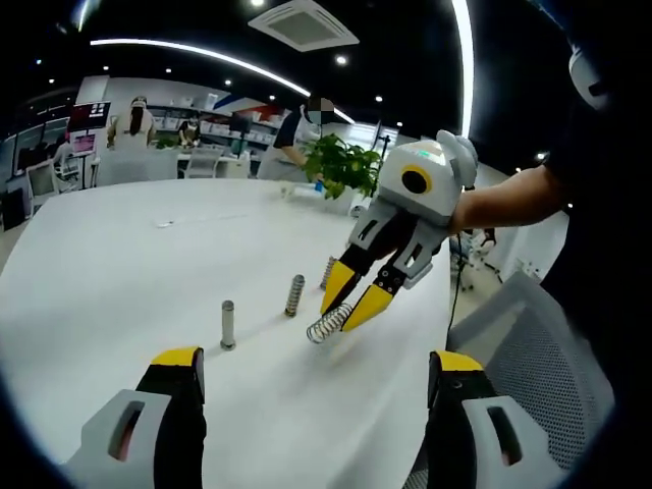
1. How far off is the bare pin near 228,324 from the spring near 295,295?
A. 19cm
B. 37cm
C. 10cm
C.
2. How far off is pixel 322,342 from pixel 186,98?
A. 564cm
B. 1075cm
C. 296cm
A.
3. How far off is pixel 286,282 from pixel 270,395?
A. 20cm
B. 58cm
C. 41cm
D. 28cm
A.
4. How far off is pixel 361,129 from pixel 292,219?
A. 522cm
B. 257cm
A.
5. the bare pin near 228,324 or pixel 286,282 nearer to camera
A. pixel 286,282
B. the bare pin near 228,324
B.
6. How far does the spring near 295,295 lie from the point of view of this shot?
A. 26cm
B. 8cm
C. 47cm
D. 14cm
A.
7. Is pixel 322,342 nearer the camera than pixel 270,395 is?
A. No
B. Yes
A.
